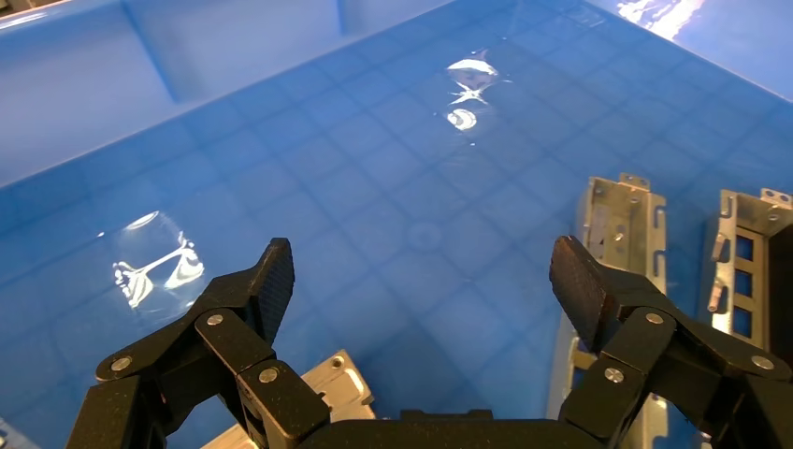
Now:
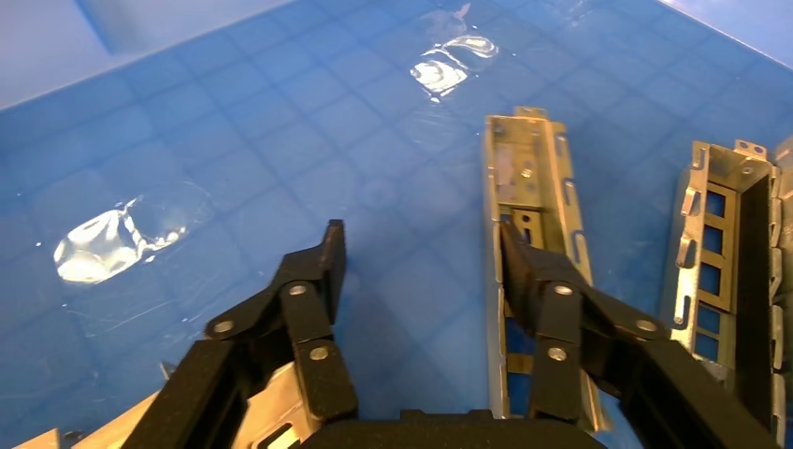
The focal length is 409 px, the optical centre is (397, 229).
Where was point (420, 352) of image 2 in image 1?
[467, 387]
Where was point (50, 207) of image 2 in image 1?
[126, 244]
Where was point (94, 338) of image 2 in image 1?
hidden
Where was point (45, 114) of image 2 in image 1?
[118, 158]
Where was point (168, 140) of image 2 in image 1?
[228, 183]
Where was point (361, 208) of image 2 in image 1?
[407, 248]
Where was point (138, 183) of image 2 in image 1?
[203, 223]
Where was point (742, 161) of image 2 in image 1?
[768, 208]
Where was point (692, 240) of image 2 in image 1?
[724, 286]
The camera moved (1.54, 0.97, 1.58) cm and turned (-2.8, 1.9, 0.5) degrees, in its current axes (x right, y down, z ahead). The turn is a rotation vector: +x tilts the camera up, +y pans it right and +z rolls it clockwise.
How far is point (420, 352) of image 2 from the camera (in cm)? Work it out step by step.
Same point in image 1: (467, 387)
Lens distortion: small
With the camera's turn undone = (467, 387) rotated by (2.8, -1.9, -0.5) degrees = (453, 363)
Shift in x = 453 - 420 = 33 px
Pixels from centre = 453 - 397 = 56 px
Depth = (focal length * move right - pixels from centre * move ahead) / shift = (409 * 1.54 - 56 * 1.58) / 33 = (629.86 - 88.48) / 33 = 541.38 / 33 = 16.4 cm
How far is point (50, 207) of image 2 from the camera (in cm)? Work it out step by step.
Same point in image 1: (126, 244)
Lens distortion: small
With the camera's turn undone = (126, 244) rotated by (2.8, -1.9, -0.5) degrees = (106, 227)
Shift in x = 106 - 50 = 56 px
Pixels from centre = 106 - 397 = -291 px
Depth = (focal length * move right - pixels from centre * move ahead) / shift = (409 * 1.54 - (-291) * 1.58) / 56 = (629.86 - (-459.78)) / 56 = 1089.64 / 56 = 19.5 cm
